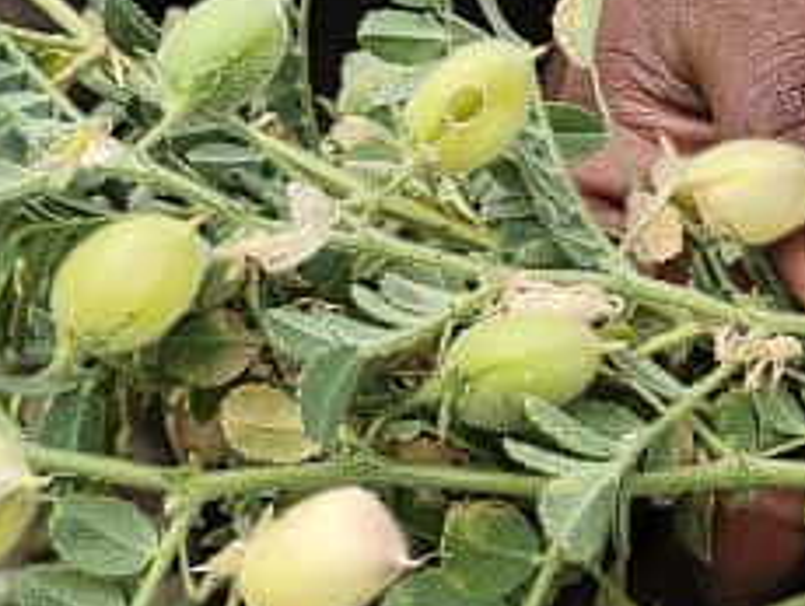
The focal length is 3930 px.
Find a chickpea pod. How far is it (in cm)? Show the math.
Pixel: (320, 562)
Edges: (243, 600), (397, 523)
Apparent span = sqrt((397 - 243)^2 + (600 - 523)^2) = 172 px
Physical span ≈ 2.2 cm
Depth = focal length * physical span / apparent span = 3930 * 2.2 / 172 = 50.3 cm
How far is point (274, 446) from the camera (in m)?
0.510
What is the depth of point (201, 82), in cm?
49.5
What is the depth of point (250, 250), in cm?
49.8
